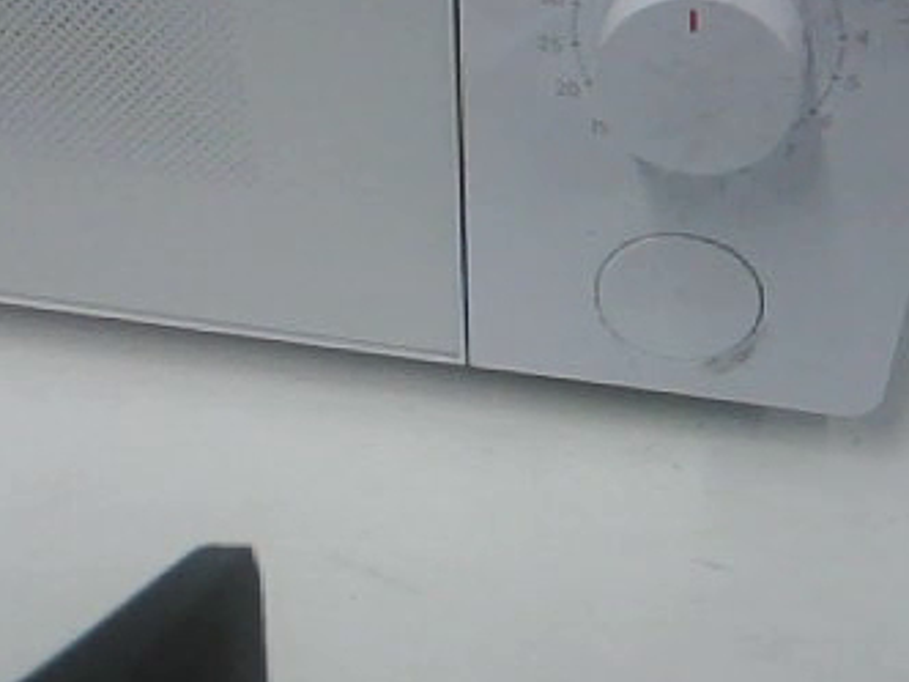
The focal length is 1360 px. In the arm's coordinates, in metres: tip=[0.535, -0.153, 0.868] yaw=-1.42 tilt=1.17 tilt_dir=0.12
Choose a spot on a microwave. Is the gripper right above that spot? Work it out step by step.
Microwave: pixel (485, 23)
Spot straight below the gripper: below the picture
Gap right in the picture ≈ -0.025 m
Gap up in the picture ≈ 0.150 m
Picture right, in the arm's axes = (cos(yaw), sin(yaw)) = (cos(-1.42), sin(-1.42)) = (0.150, -0.989)
Picture up, in the arm's axes = (-sin(yaw), cos(yaw)) = (0.989, 0.150)
Move = gap right × picture right + gap up × picture up = -0.025 × (0.150, -0.989) + 0.150 × (0.989, 0.150) = (0.145, 0.047) m
New position = tip + move = (0.535, -0.153) + (0.145, 0.047) = (0.680, -0.106) m
Length of the move = √(0.145² + 0.047²) = 0.152 m
Lined up (within 0.02 m)? 0.152 ≥ 0.02, so no
